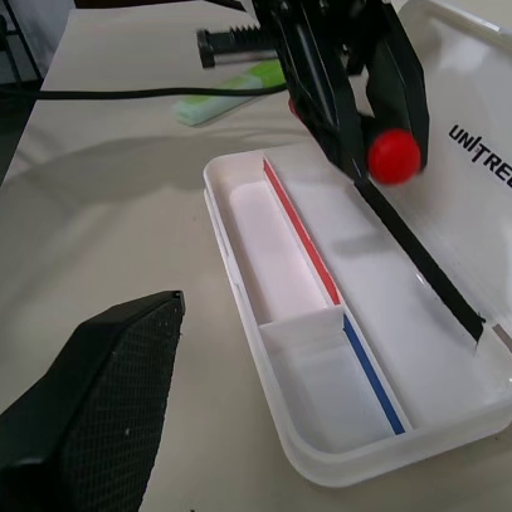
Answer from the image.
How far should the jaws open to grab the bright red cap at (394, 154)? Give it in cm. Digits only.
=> 1.9
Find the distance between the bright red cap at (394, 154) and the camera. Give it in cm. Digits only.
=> 17.5
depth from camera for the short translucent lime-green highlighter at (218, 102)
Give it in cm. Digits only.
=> 36.0
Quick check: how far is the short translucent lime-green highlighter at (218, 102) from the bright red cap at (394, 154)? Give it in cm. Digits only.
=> 22.5
